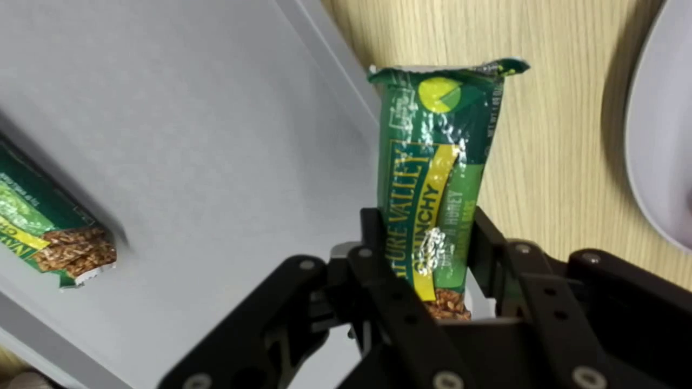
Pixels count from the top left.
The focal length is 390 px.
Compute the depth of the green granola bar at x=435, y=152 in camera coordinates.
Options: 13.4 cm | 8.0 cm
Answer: 13.4 cm
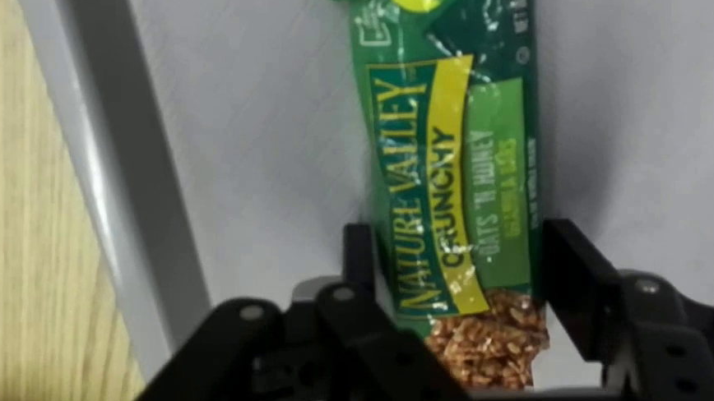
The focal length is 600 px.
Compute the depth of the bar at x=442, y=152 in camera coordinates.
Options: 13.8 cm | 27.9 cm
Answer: 13.8 cm
